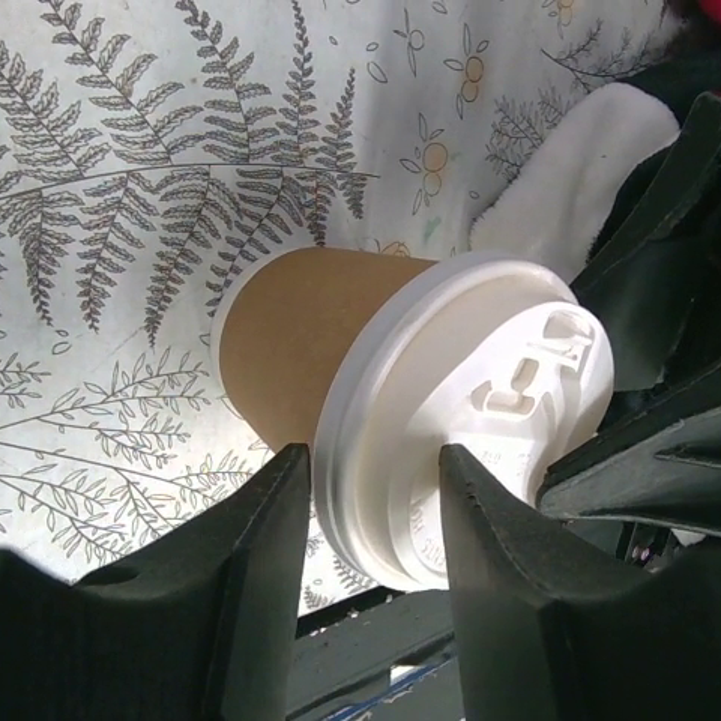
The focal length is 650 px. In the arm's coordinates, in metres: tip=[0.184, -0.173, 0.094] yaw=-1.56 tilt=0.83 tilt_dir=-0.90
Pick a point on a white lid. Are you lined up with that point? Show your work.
White lid: pixel (478, 364)
Where the gripper would land, going straight down: (376, 448)
Error right in the image ≈ 0.015 m
Error up in the image ≈ 0.022 m
Image right, in the arm's axes = (cos(yaw), sin(yaw)) = (cos(-1.56), sin(-1.56)) = (0.011, -1.000)
Image up, in the arm's axes = (-sin(yaw), cos(yaw)) = (1.000, 0.011)
Move = error right * image right + error up * image up = 0.015 * (0.011, -1.000) + 0.022 * (1.000, 0.011) = (0.022, -0.015) m
New position = tip + move = (0.184, -0.173) + (0.022, -0.015) = (0.206, -0.188) m
Length of the move = sqrt(0.022^2 + (-0.015)^2) = 0.027 m
Lined up (within 0.02 m)? 0.027 >= 0.02, so no
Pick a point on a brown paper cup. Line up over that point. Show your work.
Brown paper cup: pixel (310, 299)
Where the gripper would land, going straight down: (376, 448)
Error right in the image ≈ 0.009 m, after correcting for the viewing angle (in raw pixels, the point is left of the landing spot)
Error up in the image ≈ 0.025 m
Image right, in the arm's axes = (cos(yaw), sin(yaw)) = (cos(-1.56), sin(-1.56)) = (0.011, -1.000)
Image up, in the arm's axes = (-sin(yaw), cos(yaw)) = (1.000, 0.011)
Move = error right * image right + error up * image up = 0.009 * (0.011, -1.000) + 0.025 * (1.000, 0.011) = (0.025, -0.009) m
New position = tip + move = (0.184, -0.173) + (0.025, -0.009) = (0.209, -0.182) m
Length of the move = sqrt(0.025^2 + (-0.009)^2) = 0.027 m
Lined up before moving (within 0.02 m)? 0.027 >= 0.02, so no
